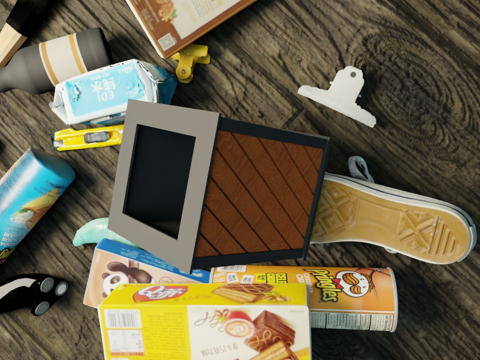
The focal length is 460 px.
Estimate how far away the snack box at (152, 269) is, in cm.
59.4
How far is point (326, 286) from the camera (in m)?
0.525
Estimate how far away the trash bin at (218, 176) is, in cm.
49.3
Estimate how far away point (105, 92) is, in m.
0.541
